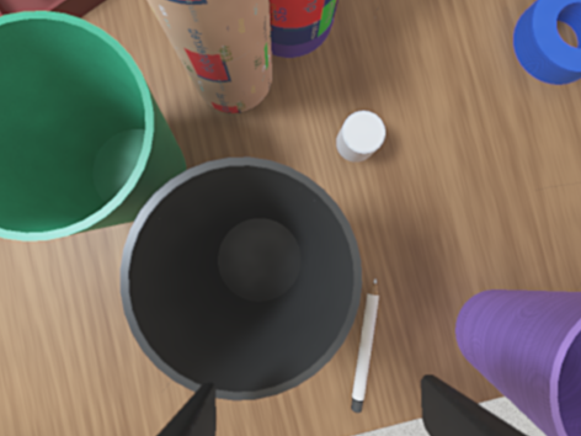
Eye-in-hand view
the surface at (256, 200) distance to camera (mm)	176
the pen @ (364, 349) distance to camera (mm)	219
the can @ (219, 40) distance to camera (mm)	146
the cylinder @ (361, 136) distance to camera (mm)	209
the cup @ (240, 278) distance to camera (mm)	222
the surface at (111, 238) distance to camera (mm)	225
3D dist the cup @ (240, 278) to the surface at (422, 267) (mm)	125
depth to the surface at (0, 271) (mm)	222
